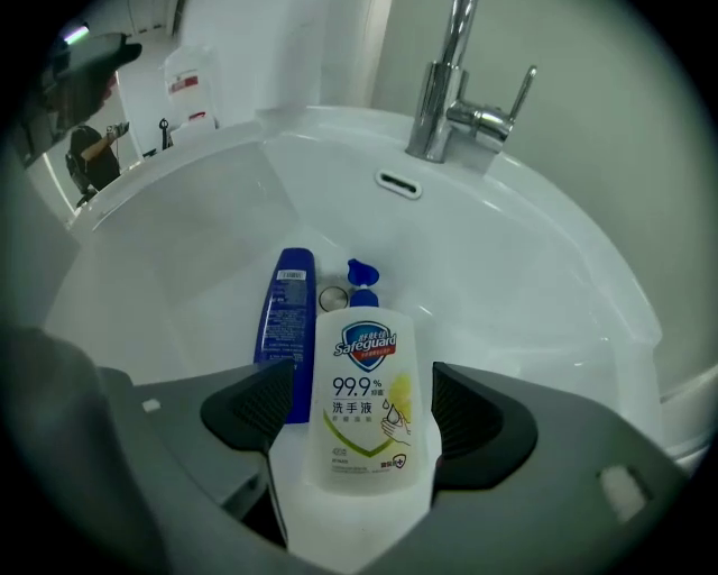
For pixel x=295, y=228 versus pixel x=347, y=297, the deeper object is pixel x=295, y=228.
Pixel x=378, y=268 is at a depth of 226 millimetres.
The range from the camera to pixel x=448, y=142 is 136 millimetres.
Pixel x=505, y=210 lies at roughly 116 millimetres from the camera.
The distance between the lens and pixel x=490, y=266 is 139 millimetres.
The camera's distance to pixel x=302, y=315 comes out to 160 millimetres.
